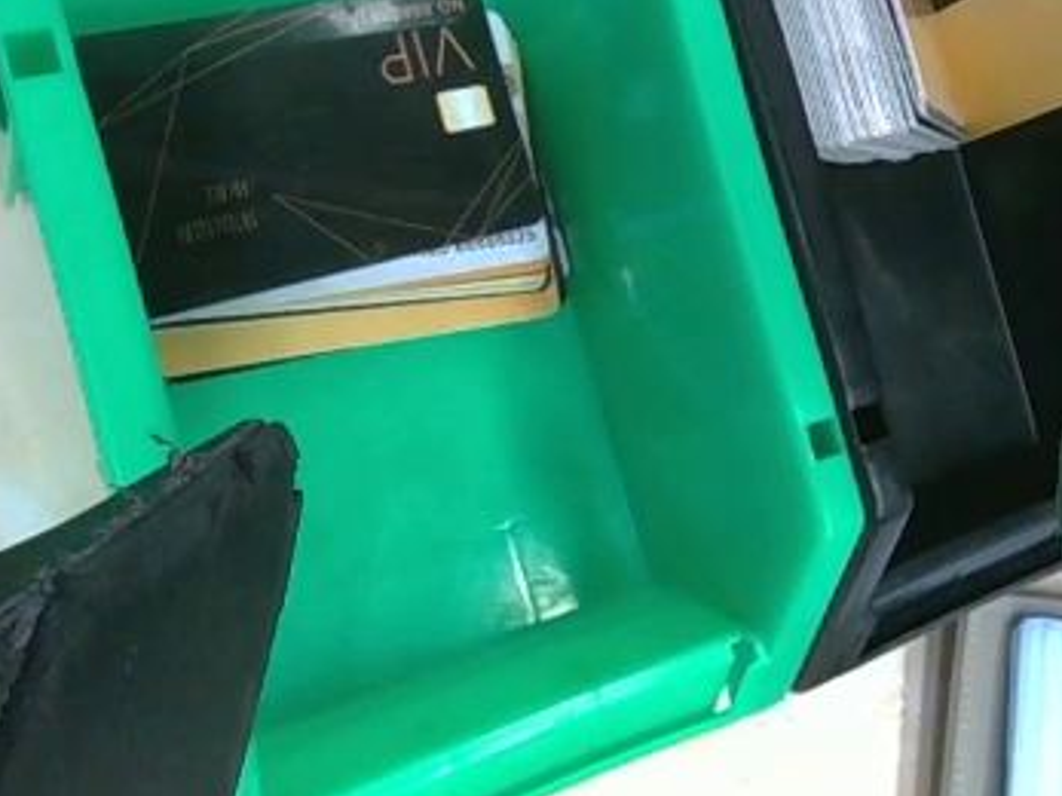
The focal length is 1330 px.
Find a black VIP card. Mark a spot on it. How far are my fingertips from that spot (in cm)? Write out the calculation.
Where the fingertips would meet: pixel (673, 459), depth ≈ 14.9 cm
Black VIP card: pixel (313, 151), depth ≈ 25.6 cm
Forward = object depth − fingertip depth = 25.6 − 14.9 = 10.7 cm
Right of the fingertips ≈ -7.0 cm
Down from the fingertips ≈ -4.6 cm
Total distance = √(forward² + right² + down²) = √(10.7² + (-7.0)² + (-4.6)²) = 13.6 cm
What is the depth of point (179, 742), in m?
0.114
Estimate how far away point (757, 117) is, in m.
0.244
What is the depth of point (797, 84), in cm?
24.5
